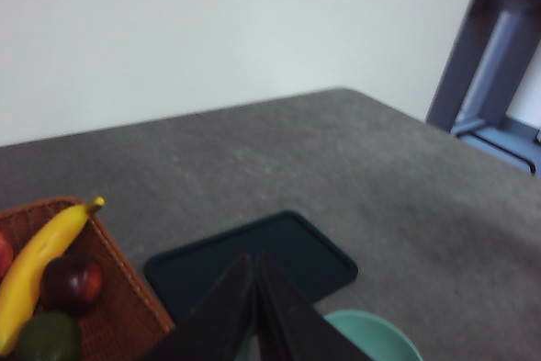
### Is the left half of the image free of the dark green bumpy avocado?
No

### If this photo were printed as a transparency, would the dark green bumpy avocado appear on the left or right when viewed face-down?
Right

